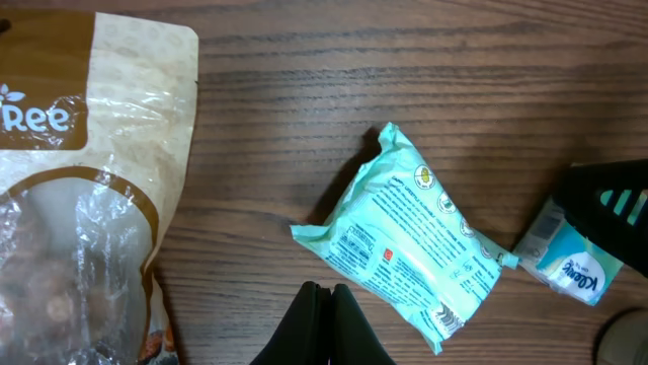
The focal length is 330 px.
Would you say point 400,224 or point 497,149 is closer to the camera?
point 400,224

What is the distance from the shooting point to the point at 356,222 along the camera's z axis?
6.47 inches

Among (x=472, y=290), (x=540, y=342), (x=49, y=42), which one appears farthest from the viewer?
(x=540, y=342)

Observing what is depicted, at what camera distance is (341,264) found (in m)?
0.17

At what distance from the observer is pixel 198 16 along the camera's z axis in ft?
0.54

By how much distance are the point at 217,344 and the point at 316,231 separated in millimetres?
94

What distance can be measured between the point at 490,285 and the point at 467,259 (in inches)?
1.00

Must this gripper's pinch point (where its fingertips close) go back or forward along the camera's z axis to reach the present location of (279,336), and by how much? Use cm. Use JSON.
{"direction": "back", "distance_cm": 3.2}

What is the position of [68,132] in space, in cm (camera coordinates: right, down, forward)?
(-11.2, -2.2, 14.2)

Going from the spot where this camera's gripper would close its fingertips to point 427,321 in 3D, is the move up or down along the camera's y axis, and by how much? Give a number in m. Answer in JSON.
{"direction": "down", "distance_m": 0.046}

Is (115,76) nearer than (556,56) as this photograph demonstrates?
Yes

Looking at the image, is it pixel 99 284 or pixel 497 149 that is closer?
pixel 99 284

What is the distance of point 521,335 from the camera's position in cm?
22.7

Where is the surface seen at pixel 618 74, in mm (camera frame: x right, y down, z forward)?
(190, -70, 211)

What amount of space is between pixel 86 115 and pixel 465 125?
7.73 inches

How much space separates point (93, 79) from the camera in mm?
142

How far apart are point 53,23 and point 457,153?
8.42 inches

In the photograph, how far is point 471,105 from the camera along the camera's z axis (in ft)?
0.64

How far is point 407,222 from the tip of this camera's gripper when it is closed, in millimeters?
91

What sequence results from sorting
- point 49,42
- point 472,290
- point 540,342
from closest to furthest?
1. point 49,42
2. point 472,290
3. point 540,342

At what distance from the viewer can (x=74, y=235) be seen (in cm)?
14.3

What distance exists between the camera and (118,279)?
0.15 m

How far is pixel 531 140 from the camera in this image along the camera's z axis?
0.21 meters

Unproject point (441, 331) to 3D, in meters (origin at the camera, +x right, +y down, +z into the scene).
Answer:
(0.069, 0.087, 0.192)

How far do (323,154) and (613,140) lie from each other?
0.20m

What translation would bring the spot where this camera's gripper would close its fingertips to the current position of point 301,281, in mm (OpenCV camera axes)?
(-13, 24, 98)
